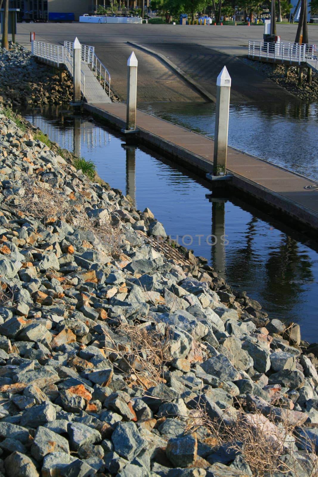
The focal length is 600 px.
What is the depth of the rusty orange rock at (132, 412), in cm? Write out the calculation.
Edge pixels: (129, 401), (135, 421)
True size ≈ 13.1 cm
Size in pixels = sqrt((135 - 129)^2 + (421 - 401)^2) = 21 px
Depth = focal length * true size / size in pixels = 600 * 13.1 / 21 = 374.3 cm
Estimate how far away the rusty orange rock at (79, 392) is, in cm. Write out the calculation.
Edge pixels: (70, 386), (91, 398)
True size ≈ 15.3 cm
Size in pixels = sqrt((91 - 70)^2 + (398 - 386)^2) = 24 px
Depth = focal length * true size / size in pixels = 600 * 15.3 / 24 = 382.5 cm
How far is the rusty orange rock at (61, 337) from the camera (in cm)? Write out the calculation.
Edge pixels: (52, 348), (71, 331)
True size ≈ 19.9 cm
Size in pixels = sqrt((71 - 52)^2 + (348 - 331)^2) = 25 px
Depth = focal length * true size / size in pixels = 600 * 19.9 / 25 = 477.6 cm
